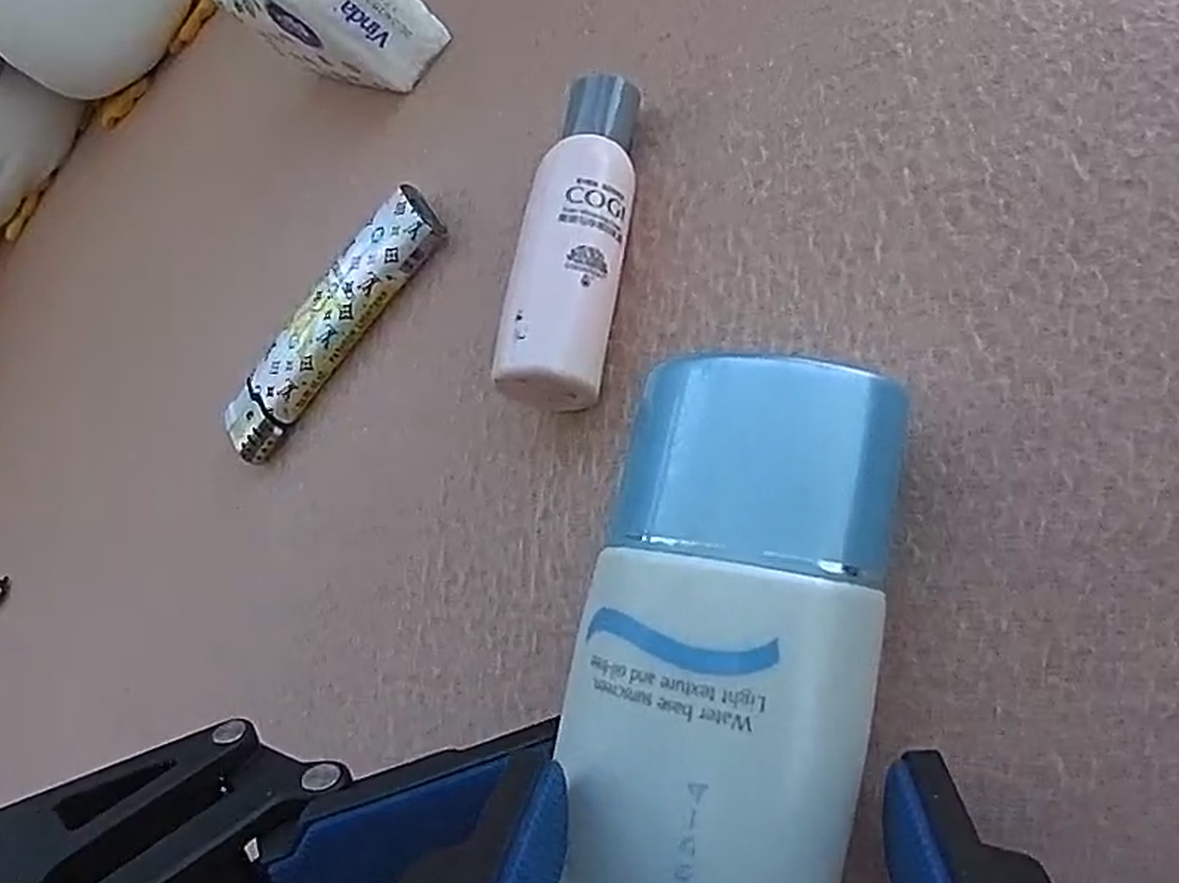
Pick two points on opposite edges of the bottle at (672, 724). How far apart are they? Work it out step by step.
Actual size ≈ 4.0 cm
Edges: (562, 709), (865, 752)
Apparent size = sqrt((865 - 562)^2 + (752 - 709)^2) = 306 px
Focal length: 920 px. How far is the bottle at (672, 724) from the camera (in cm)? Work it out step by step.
Depth = focal length * actual size / apparent size = 920 * 4.0 / 306 = 12.0 cm
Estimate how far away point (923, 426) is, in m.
0.138
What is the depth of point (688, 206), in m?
0.170
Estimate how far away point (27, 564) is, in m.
0.308
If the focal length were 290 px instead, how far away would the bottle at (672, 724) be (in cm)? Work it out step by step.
Depth = focal length * actual size / apparent size = 290 * 4.0 / 306 = 3.8 cm
